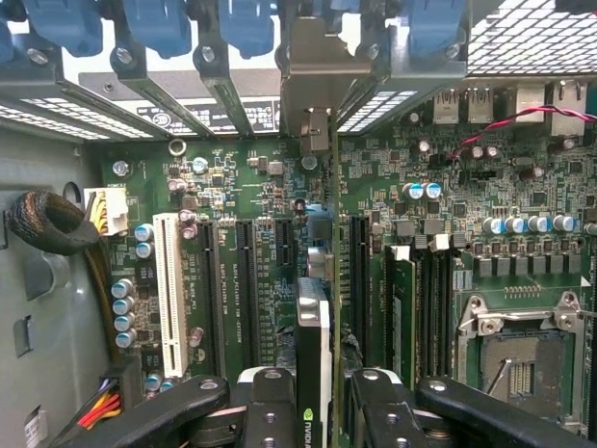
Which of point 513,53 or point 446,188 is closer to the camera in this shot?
point 513,53

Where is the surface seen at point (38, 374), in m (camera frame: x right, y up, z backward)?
(-0.108, -0.062, -0.154)

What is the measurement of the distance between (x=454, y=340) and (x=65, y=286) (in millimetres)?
207

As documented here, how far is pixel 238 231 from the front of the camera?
205 millimetres

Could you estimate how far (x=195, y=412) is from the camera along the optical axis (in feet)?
0.286

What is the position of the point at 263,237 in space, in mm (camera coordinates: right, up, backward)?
(-19, -7, -208)

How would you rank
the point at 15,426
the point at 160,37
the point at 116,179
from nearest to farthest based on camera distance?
the point at 160,37
the point at 15,426
the point at 116,179

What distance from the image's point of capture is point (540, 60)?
15.1 centimetres

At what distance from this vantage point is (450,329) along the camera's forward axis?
213mm

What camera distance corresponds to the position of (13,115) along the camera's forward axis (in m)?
0.125

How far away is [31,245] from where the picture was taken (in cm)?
14.1

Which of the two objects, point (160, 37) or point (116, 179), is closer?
point (160, 37)

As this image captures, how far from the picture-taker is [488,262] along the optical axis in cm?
21.0

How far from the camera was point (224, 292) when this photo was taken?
209 millimetres

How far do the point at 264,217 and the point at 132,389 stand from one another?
113 mm

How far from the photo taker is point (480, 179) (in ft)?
0.680

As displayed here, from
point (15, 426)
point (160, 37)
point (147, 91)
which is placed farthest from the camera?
point (15, 426)

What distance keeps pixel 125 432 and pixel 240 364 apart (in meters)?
0.141

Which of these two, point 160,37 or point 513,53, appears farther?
point 513,53

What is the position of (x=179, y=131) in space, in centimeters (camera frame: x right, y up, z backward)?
(-5.9, 4.6, -18.9)

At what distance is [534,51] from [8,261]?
212mm

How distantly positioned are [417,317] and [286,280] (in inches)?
3.01
